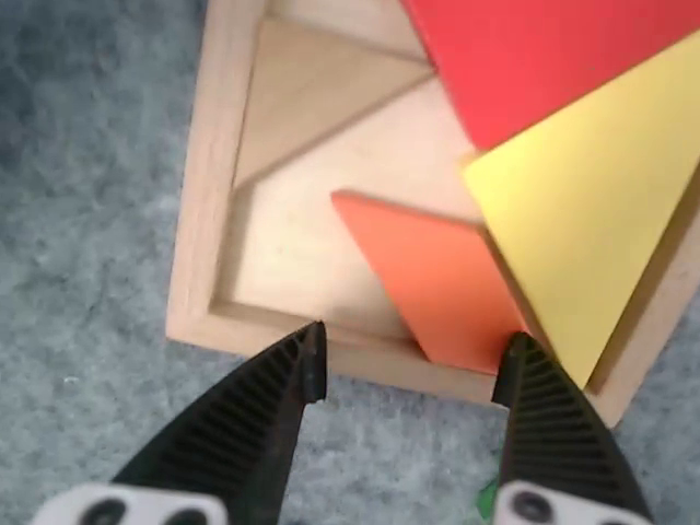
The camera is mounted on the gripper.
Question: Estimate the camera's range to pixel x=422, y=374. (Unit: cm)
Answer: 12.5 cm

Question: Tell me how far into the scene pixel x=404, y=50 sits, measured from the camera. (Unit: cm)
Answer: 10.3 cm

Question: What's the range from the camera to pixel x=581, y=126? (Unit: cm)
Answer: 10.4 cm

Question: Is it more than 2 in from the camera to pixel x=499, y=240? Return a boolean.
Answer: true

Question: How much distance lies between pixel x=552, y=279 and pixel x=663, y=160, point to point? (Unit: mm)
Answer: 34 mm

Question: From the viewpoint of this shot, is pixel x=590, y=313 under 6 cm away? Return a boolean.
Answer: false

